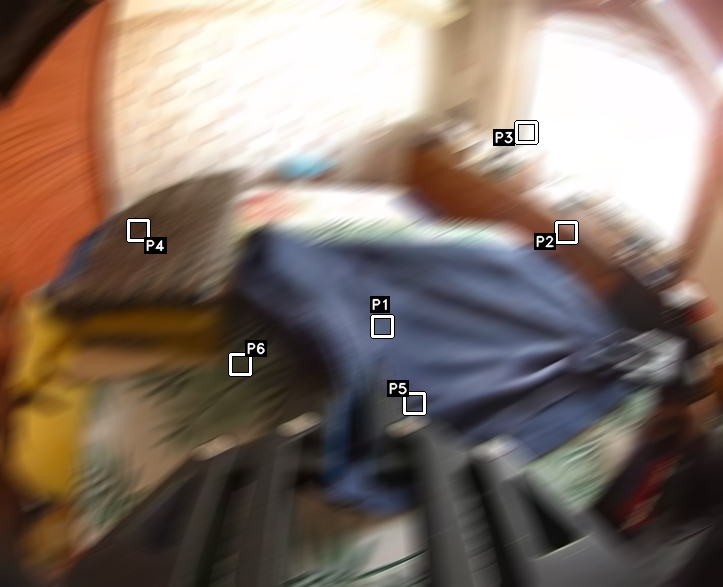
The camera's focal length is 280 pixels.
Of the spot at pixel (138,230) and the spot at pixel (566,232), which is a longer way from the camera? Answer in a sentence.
In this photo, of the spot at pixel (138,230) and the spot at pixel (566,232), the more distant one is the spot at pixel (566,232).
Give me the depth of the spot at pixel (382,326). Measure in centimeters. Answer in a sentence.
From the lens, the spot at pixel (382,326) is about 24.5 centimetres away.
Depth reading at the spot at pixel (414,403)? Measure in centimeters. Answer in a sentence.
From where the picture was taken, the spot at pixel (414,403) is about 18.5 centimetres away.
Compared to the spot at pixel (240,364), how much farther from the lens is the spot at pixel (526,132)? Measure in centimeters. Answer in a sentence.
The spot at pixel (526,132) sits deeper in the scene than the spot at pixel (240,364), by 120.4 centimetres.
